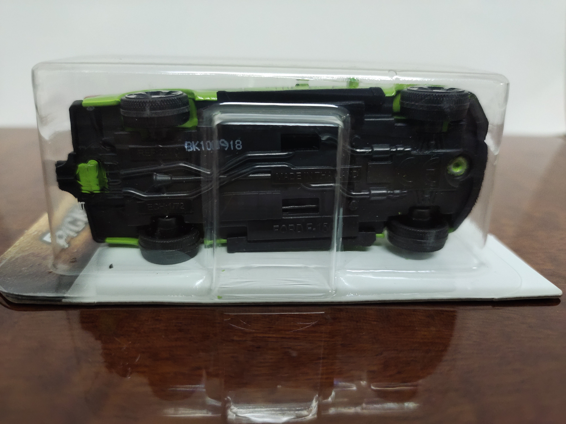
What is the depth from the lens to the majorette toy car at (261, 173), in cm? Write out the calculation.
Opposite edges: (55, 174), (485, 166)
True size parallel to the image plane ≈ 8.4 cm
Size in the image = √((485 − 55)² + (174 − 166)²) = 430 px
Focal length ≈ 430 px
Depth = focal length × true size / size in the image = 430 × 8.4 / 430 = 8.4 cm
